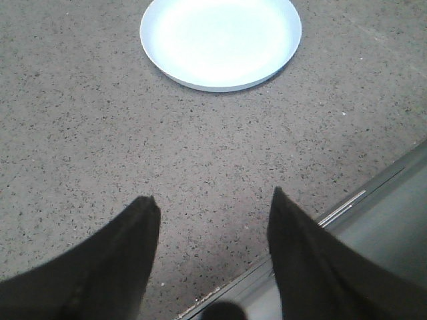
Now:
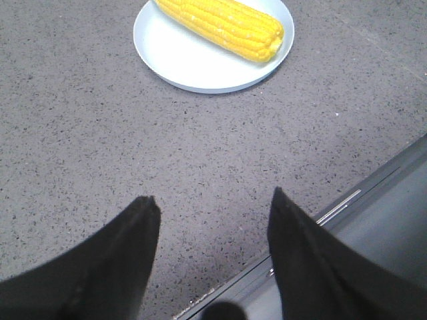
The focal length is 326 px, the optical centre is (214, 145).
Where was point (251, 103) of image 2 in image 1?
[257, 101]
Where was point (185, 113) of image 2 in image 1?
[191, 111]
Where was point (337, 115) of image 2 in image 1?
[344, 114]
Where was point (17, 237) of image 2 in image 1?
[23, 233]
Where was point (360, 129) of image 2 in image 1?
[367, 129]
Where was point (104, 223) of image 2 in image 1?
[109, 221]
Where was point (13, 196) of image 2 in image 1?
[19, 192]
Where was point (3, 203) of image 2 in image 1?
[10, 200]
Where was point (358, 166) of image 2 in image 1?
[365, 166]
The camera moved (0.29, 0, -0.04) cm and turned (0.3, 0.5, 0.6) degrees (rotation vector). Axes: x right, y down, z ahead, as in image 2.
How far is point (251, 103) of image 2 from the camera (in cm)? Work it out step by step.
Same point in image 1: (257, 101)
Lens distortion: small
Without the rotation = (257, 101) rotated by (-0.3, -0.5, -0.6) degrees = (254, 102)
Shift in x = 254 - 251 = 3 px, too small to triangulate
Depth by eye: about 34.5 cm
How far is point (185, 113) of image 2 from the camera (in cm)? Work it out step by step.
Same point in image 1: (191, 111)
Lens distortion: small
Without the rotation = (191, 111) rotated by (-0.3, -0.5, -0.6) degrees = (188, 113)
Shift in x = 188 - 185 = 3 px, too small to triangulate
Depth by eye: about 33.9 cm
